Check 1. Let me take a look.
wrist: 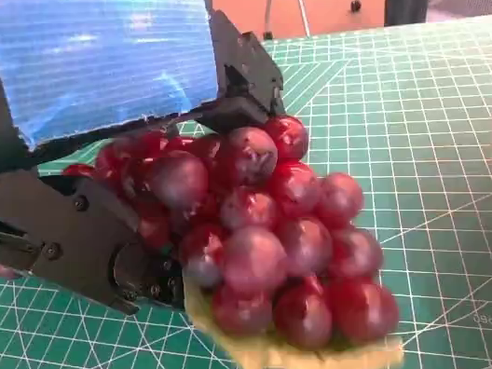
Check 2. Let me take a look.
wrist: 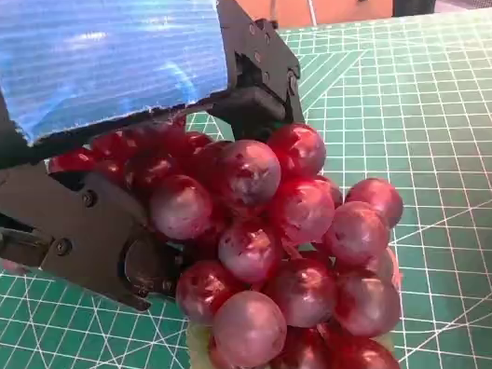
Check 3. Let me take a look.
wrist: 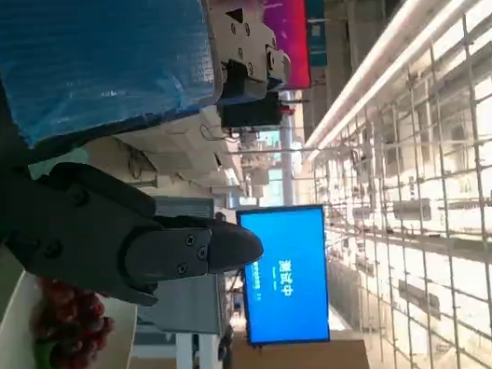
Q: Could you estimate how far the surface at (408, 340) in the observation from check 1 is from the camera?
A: The surface at (408, 340) in the observation from check 1 appears at a camera distance of 119 mm.
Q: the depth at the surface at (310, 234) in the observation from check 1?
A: Relative to the camera, the surface at (310, 234) in the observation from check 1 sits at a depth of 101 mm.
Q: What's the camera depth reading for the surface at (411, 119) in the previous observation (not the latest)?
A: The camera is separated from the surface at (411, 119) in the previous observation (not the latest) by 191 mm.
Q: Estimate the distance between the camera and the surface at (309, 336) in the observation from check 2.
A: Relative to the camera, the surface at (309, 336) in the observation from check 2 sits at a depth of 99 mm.
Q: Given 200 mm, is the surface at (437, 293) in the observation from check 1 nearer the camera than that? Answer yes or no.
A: yes
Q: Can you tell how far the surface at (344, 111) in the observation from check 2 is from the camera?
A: The distance from the camera to the surface at (344, 111) in the observation from check 2 comes out to 204 mm.
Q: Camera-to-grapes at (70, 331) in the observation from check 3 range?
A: The camera is separated from the grapes at (70, 331) in the observation from check 3 by 327 mm.
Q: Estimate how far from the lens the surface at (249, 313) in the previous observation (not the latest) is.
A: Measured from the camera, the surface at (249, 313) in the previous observation (not the latest) is 86 mm away.
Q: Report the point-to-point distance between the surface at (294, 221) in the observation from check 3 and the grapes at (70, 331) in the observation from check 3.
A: The estimated distance from the grapes at (70, 331) in the observation from check 3 to the surface at (294, 221) in the observation from check 3 is 1244 mm.
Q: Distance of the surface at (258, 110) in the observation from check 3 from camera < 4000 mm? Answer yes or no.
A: yes
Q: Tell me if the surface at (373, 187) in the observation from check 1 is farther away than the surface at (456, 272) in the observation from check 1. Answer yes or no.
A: yes
